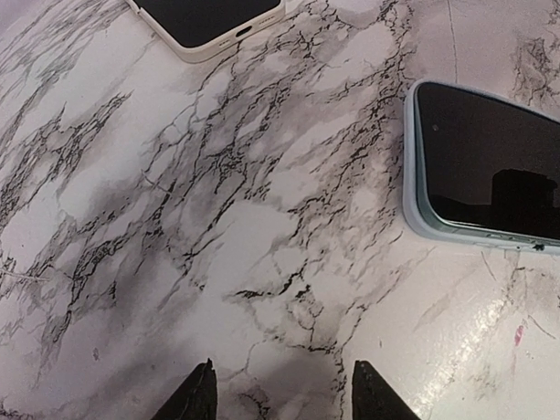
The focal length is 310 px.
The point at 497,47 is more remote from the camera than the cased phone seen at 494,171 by 0.05 metres.
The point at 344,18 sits 0.17 metres from the camera.
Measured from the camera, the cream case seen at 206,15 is 0.16 metres away.
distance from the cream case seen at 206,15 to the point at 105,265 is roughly 0.16 metres
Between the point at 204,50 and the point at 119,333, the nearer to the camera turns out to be the point at 119,333.
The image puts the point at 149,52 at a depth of 0.17 metres.
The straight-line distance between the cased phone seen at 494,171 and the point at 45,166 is 0.24 metres.
